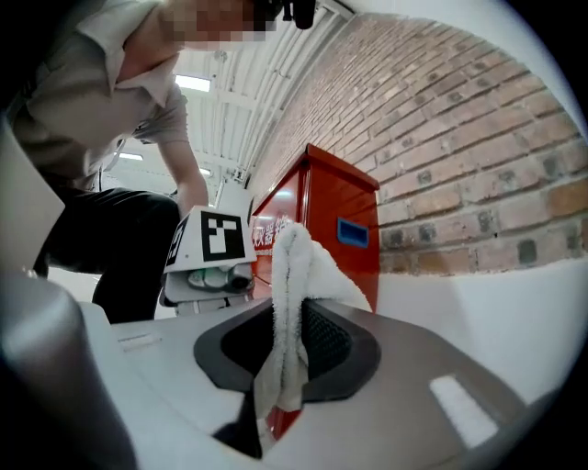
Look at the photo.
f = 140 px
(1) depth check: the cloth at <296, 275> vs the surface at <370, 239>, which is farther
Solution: the surface at <370, 239>
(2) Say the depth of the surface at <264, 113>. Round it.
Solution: approximately 185 cm
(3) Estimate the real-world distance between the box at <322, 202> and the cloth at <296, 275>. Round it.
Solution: approximately 13 cm
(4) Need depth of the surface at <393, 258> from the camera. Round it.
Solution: approximately 29 cm
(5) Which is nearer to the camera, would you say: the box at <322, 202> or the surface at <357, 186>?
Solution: the box at <322, 202>
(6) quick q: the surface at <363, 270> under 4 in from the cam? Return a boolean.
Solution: false
